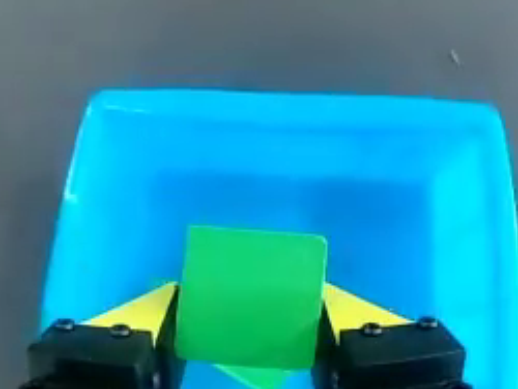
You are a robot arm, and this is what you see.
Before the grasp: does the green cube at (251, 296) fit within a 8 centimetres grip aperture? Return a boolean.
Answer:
True
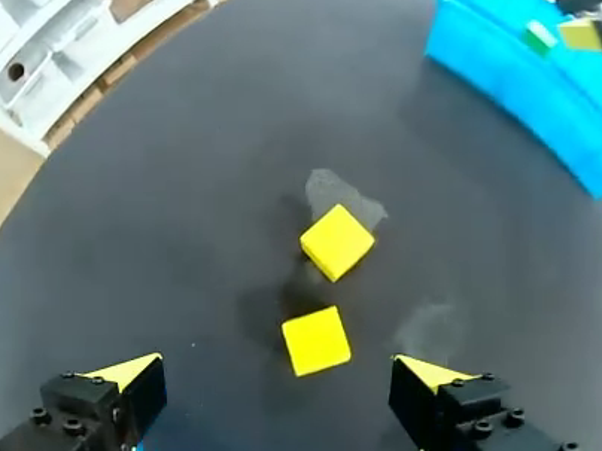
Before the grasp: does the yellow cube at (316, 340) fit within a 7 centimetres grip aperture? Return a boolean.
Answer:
True
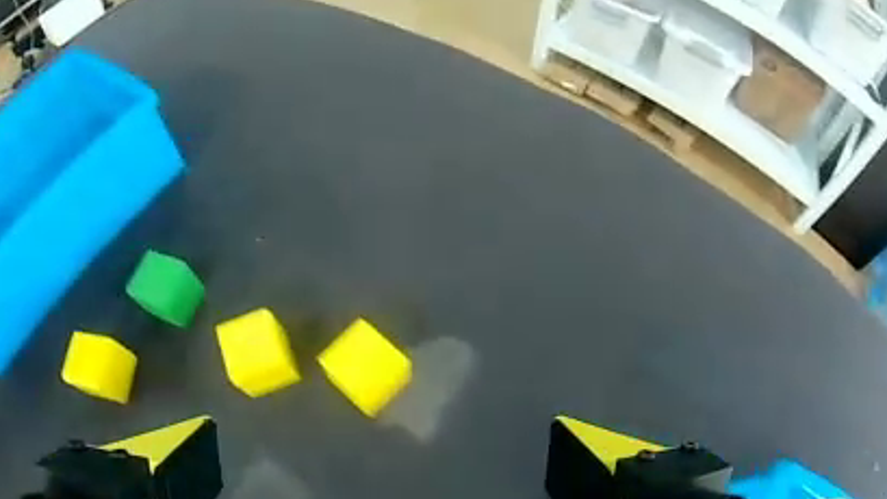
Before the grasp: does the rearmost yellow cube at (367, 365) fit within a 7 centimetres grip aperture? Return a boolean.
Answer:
True
